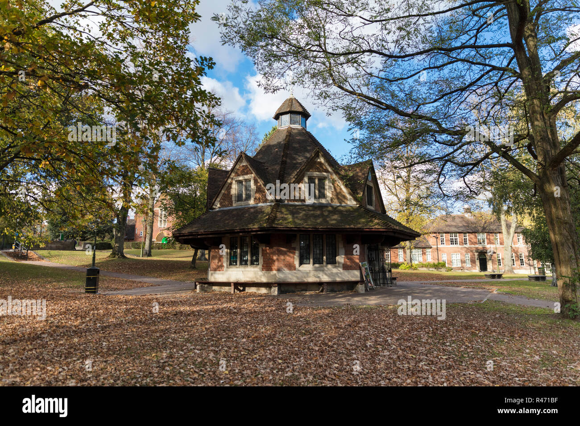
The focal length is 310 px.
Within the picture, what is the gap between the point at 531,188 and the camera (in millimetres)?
15195

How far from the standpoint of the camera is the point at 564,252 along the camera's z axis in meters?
10.1

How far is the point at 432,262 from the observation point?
5594cm

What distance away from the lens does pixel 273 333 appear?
7809mm

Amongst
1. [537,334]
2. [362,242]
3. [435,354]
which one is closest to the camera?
[435,354]

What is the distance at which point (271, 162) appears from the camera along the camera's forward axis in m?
19.7

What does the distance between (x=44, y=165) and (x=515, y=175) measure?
2015 centimetres

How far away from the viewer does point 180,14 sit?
29.3 ft

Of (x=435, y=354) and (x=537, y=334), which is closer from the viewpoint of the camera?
(x=435, y=354)

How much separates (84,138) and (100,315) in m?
5.77

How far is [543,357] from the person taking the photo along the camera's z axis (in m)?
6.75

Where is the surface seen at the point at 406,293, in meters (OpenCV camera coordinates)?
(6.12, 4.27, 16.36)

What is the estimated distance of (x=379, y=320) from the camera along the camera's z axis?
9625 millimetres

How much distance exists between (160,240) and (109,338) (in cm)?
5954

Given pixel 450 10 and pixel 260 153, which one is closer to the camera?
pixel 450 10

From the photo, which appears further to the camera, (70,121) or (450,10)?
(70,121)

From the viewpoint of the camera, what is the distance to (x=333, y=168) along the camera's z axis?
1795cm

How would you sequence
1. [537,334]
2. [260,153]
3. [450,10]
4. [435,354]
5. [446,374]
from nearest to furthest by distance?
[446,374], [435,354], [537,334], [450,10], [260,153]

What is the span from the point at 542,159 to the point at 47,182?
60.3 ft

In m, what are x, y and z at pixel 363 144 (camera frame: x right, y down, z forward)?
(2.83, -2.62, 11.90)

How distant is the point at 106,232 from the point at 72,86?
143 feet

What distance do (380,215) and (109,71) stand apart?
15.6m

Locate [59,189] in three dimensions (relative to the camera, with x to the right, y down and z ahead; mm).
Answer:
(-7759, -802, 10438)
